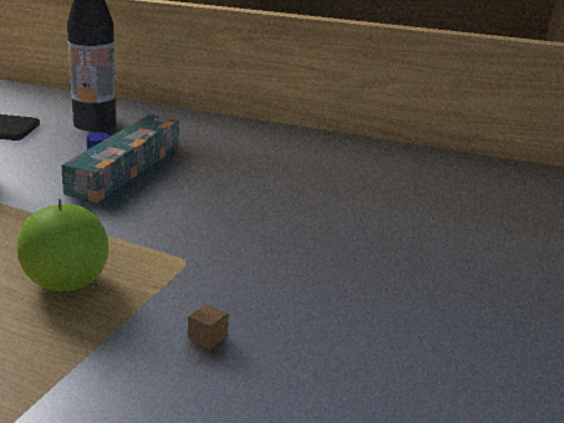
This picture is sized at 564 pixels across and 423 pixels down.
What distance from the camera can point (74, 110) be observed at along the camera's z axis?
0.933 metres

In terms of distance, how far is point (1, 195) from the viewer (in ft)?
2.433

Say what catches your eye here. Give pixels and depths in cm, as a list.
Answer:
- block [208, 326]: 52.9 cm
- bottle [91, 46]: 88.5 cm
- box [120, 158]: 77.0 cm

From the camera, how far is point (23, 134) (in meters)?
0.889

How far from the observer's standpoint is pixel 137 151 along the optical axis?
80.5cm

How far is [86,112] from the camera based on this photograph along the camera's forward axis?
0.923m

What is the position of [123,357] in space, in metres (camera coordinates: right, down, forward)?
(-0.120, 0.111, 0.519)

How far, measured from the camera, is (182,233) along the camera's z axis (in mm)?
701

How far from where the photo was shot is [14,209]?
2.346 ft

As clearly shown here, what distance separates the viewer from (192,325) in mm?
538
